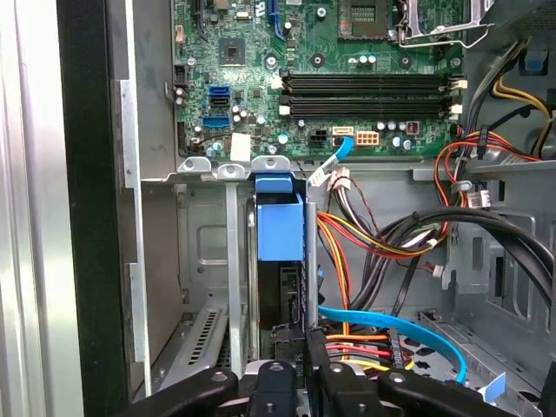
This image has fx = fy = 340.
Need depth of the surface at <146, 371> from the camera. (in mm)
150 mm
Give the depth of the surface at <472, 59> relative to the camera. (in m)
0.301 m
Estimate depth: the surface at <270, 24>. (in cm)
28.4 cm
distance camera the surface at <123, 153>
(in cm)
14.2 cm
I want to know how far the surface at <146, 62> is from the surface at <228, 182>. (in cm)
13.1 cm
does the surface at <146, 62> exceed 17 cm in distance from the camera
yes
